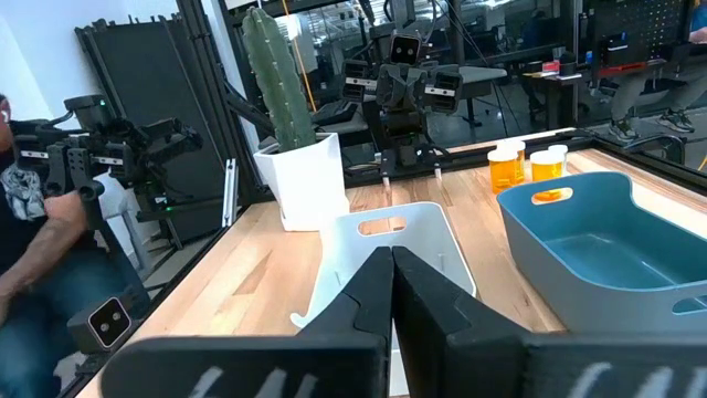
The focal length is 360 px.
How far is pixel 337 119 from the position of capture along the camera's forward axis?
1.195 meters

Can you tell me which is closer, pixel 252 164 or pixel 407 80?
pixel 407 80

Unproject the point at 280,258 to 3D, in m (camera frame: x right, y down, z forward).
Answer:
(-0.121, 0.085, 0.525)

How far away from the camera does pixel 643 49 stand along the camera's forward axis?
2.041 m

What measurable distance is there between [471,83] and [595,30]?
1.567m

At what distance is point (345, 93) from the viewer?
0.568 m

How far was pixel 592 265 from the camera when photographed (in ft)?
1.223

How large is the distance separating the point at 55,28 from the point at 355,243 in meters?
2.734

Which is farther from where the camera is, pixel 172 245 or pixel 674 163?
pixel 172 245

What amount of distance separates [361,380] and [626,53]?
8.785ft

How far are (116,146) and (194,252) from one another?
287 mm

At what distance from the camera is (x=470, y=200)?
1.933 feet

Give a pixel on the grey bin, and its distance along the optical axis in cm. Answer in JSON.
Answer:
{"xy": [432, 245], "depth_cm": 40.4}

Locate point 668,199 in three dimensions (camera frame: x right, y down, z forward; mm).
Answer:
(405, 0, 473)

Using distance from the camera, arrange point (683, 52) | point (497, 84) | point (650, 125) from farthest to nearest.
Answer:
1. point (650, 125)
2. point (683, 52)
3. point (497, 84)

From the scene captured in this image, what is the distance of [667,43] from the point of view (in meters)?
2.012

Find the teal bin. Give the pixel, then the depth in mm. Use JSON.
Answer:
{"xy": [608, 248], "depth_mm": 394}

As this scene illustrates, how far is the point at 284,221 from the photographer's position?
1.984 feet

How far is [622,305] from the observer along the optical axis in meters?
0.233
